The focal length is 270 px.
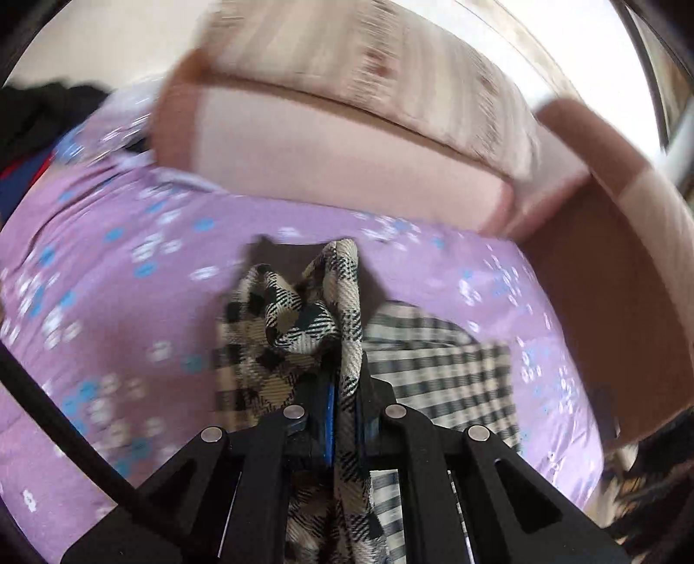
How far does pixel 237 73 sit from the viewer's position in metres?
0.26

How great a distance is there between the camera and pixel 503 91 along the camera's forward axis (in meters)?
0.41

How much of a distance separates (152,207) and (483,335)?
555 mm

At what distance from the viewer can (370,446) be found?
2.64 inches

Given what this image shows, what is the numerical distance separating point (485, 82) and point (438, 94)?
19.0 centimetres

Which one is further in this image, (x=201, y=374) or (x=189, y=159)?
(x=189, y=159)

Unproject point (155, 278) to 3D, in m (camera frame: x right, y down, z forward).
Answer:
(-0.218, -0.013, 0.249)

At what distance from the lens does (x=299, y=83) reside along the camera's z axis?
28.9cm

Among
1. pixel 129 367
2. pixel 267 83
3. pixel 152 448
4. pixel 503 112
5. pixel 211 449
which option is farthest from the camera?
pixel 503 112

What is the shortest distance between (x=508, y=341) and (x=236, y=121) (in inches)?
22.95

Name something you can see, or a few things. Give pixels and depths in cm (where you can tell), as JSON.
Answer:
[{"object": "garment", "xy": [304, 313]}, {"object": "striped cushion", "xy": [369, 74], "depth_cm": 29.8}, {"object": "purple flowered bed sheet", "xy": [109, 282]}, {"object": "pink headboard", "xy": [347, 165], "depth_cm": 41.2}]

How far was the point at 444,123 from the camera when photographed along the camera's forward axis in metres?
0.38

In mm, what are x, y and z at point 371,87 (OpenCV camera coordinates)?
(37, -299, 311)

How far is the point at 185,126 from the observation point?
11.56 inches

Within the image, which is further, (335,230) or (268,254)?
(335,230)

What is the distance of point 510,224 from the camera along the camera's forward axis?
2.128ft

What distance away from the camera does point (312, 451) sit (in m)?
0.07

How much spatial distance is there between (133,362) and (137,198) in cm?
24.6
